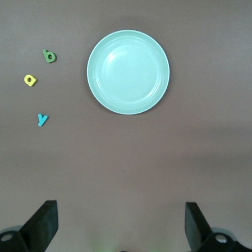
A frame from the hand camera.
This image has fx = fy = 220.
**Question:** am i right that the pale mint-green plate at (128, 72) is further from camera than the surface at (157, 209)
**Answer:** no

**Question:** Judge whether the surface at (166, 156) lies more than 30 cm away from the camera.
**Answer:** yes

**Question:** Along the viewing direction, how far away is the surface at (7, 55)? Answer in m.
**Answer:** about 0.551 m

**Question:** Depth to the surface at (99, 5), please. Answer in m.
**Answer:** about 0.513 m

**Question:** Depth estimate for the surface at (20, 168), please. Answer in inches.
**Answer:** about 24.5 in

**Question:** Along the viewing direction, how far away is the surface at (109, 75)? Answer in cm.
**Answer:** about 54.4 cm

